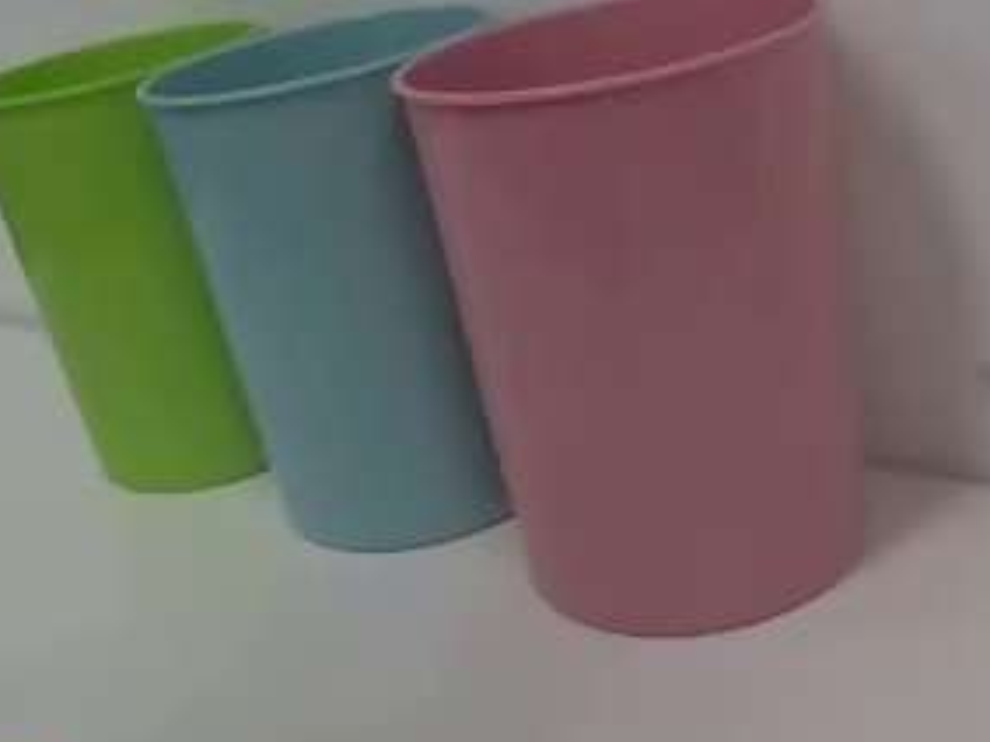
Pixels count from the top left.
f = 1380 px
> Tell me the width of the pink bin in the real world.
about 14.4 cm
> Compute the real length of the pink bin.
about 26.2 cm
